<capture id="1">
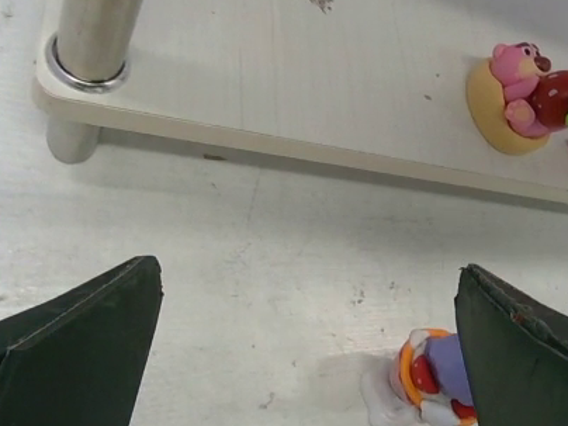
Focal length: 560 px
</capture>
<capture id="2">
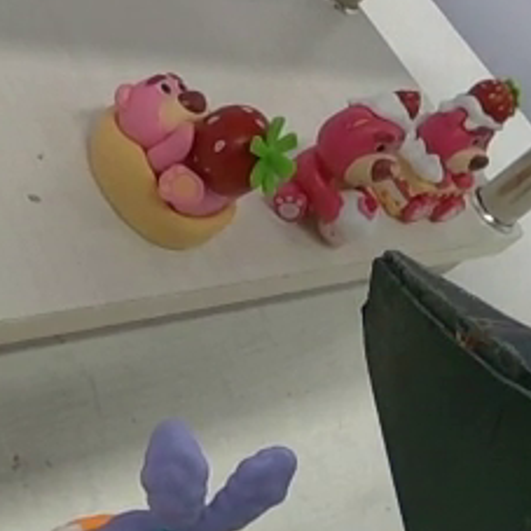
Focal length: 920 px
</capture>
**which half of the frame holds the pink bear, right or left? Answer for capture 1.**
Right.

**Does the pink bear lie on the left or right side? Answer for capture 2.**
Left.

